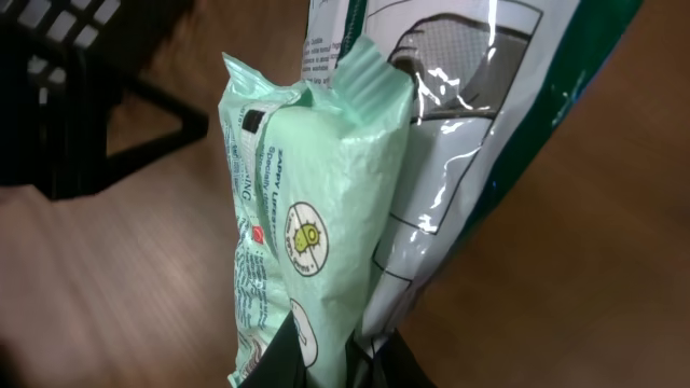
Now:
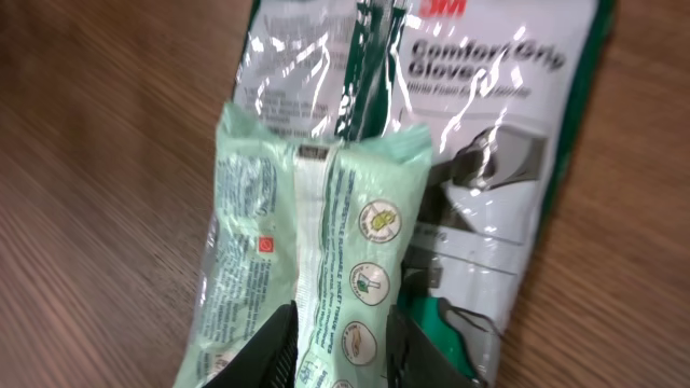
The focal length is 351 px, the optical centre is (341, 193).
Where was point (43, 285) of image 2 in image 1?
[168, 251]
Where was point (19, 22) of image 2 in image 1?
[167, 75]
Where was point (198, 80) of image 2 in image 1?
hidden
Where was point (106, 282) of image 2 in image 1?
[217, 255]
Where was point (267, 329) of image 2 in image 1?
on the gripper
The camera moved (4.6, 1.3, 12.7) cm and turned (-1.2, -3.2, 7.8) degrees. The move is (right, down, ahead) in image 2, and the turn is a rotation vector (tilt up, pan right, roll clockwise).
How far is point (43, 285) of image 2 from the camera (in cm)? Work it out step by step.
Same point in image 1: (168, 251)
Lens distortion: small
With the camera's turn undone = (168, 251) rotated by (1.2, 3.2, -7.8) degrees = (201, 263)
Parallax in x = 201 - 43 = 158 px
Pixels from centre = 201 - 341 = -140 px
Depth = (focal length · move right - pixels from centre · move ahead) / parallax = (351 · 4.6 - (-140) · 12.7) / 158 = (1614.6 - (-1778)) / 158 = 3392.6 / 158 = 21.5 cm
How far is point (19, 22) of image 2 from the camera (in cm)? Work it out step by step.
Same point in image 1: (167, 75)
Lens distortion: small
With the camera's turn undone = (167, 75) rotated by (1.2, 3.2, -7.8) degrees = (175, 93)
Parallax in x = 175 - 19 = 156 px
Pixels from centre = 175 - 341 = -166 px
Depth = (focal length · move right - pixels from centre · move ahead) / parallax = (351 · 4.6 - (-166) · 12.7) / 156 = (1614.6 - (-2108.2)) / 156 = 3722.8 / 156 = 23.9 cm
